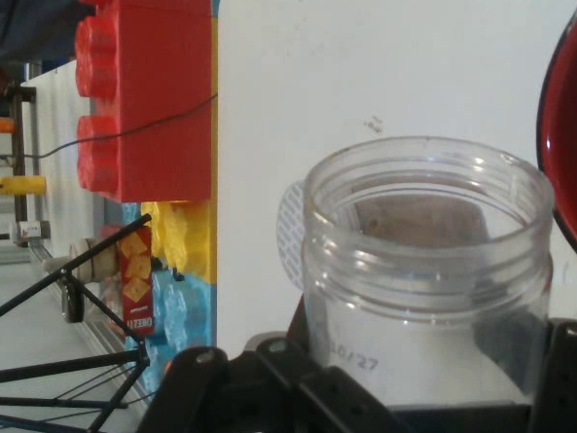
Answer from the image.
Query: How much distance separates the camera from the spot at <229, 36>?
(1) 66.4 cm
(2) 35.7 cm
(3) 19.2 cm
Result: (1) 66.4 cm
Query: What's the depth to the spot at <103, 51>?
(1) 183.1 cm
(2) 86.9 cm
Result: (2) 86.9 cm
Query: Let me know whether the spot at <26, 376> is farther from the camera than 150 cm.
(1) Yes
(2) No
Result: (2) No
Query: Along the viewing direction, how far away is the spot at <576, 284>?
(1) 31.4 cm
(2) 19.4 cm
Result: (1) 31.4 cm
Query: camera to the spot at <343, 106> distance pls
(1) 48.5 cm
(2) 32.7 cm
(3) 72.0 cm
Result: (1) 48.5 cm
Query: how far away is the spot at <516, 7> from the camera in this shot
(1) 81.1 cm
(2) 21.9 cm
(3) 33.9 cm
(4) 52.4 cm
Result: (3) 33.9 cm
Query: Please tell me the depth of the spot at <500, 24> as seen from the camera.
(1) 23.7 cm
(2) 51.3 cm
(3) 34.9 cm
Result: (3) 34.9 cm
